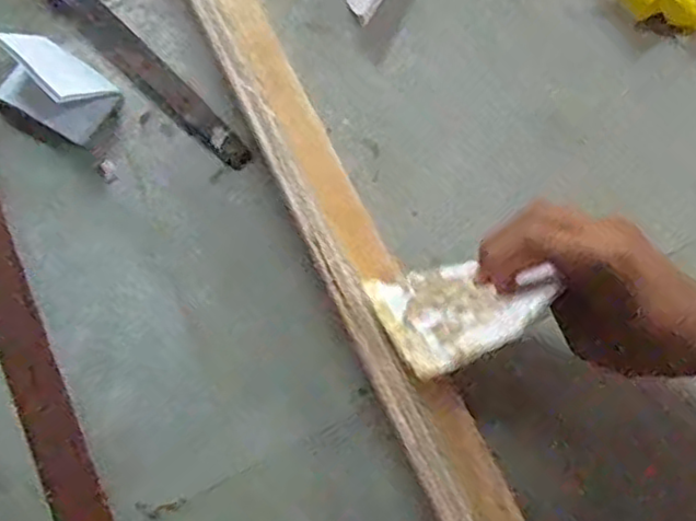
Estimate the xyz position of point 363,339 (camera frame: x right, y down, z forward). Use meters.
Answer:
(0.010, 0.046, 0.437)

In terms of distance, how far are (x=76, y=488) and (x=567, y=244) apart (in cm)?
30.3

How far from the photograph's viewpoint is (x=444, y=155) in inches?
20.75

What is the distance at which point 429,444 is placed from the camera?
419mm

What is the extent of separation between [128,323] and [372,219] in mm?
172

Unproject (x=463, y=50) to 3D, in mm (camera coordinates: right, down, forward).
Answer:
(85, -155, 548)

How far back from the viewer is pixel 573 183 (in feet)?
1.699

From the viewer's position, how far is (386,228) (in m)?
0.502

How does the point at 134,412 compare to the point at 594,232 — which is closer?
the point at 594,232

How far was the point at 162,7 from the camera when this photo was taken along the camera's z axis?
56.1cm

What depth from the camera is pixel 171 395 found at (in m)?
0.477

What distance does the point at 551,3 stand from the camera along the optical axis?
0.554 m

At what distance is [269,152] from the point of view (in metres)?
0.471

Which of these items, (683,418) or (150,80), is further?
(150,80)

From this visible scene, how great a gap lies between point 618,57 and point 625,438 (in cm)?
27.5

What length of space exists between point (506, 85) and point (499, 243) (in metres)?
0.183

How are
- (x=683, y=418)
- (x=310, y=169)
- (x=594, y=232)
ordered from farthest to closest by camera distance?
(x=310, y=169), (x=683, y=418), (x=594, y=232)

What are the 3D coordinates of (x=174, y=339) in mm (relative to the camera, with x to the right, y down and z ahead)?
(-111, 51, 491)

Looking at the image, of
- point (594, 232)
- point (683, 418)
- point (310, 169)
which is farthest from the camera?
point (310, 169)

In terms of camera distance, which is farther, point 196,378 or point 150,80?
point 150,80

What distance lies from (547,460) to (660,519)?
0.251 feet

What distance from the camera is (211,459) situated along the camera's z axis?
1.526 ft

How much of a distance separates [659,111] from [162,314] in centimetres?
37.5
